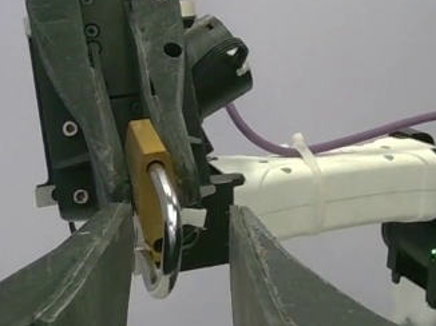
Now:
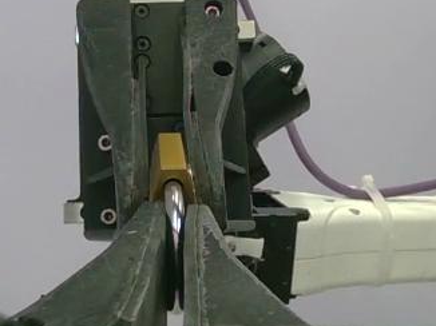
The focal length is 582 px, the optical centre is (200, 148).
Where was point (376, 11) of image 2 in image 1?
out of view
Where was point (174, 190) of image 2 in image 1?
moved
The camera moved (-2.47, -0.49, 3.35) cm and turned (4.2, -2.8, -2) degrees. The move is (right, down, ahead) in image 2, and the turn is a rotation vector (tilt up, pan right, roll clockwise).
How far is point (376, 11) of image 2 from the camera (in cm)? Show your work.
Same point in image 1: out of view, so can't triangulate
Depth ≈ 79.3 cm
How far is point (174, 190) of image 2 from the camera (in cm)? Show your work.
Same point in image 1: it moved, so can't triangulate
Depth ≈ 15.0 cm
